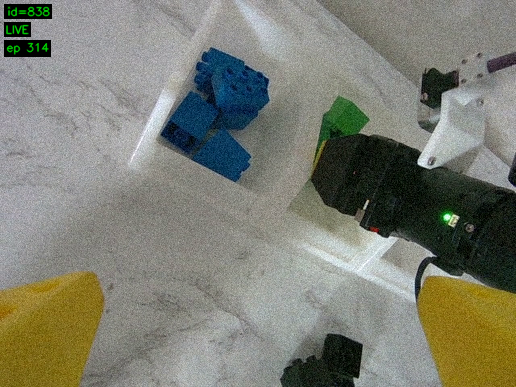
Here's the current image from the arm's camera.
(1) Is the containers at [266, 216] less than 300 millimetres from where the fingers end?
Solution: Yes
